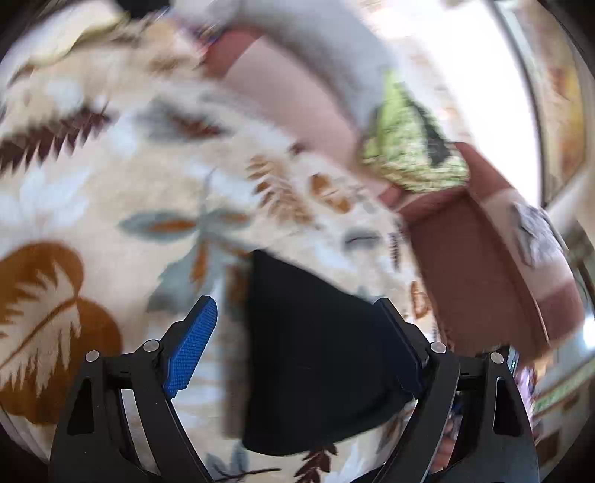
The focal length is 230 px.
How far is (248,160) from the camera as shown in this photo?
32.0 centimetres

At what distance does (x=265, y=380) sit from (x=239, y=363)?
26 millimetres

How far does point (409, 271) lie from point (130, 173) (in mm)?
696

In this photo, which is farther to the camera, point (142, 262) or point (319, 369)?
point (319, 369)

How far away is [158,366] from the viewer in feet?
0.208

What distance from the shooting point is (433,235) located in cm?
79.2

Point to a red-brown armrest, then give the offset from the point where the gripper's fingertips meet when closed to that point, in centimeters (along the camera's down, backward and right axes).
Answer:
[483, 267], offset (4.7, -45.7, 65.0)

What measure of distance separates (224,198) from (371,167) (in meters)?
0.525

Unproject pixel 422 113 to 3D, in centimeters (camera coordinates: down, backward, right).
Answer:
(-44.7, -60.8, 44.2)

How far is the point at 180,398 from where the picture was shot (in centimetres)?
11.0

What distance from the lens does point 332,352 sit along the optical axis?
0.218m

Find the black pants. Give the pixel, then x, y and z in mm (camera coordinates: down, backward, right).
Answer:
[316,356], at (110, -203, 21)

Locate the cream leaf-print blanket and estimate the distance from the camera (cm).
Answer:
(111,179), 14.8 cm

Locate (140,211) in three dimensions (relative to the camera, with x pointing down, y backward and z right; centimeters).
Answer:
(-2.7, -15.9, -12.8)

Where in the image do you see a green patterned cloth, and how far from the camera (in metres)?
[412,152], 0.571 metres

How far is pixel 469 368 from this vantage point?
58mm

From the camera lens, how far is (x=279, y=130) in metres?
0.503

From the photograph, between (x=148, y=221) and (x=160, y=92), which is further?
(x=160, y=92)

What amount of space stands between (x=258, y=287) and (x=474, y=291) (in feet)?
2.433

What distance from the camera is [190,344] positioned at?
3.20 inches

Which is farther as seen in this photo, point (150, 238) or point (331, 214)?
point (331, 214)
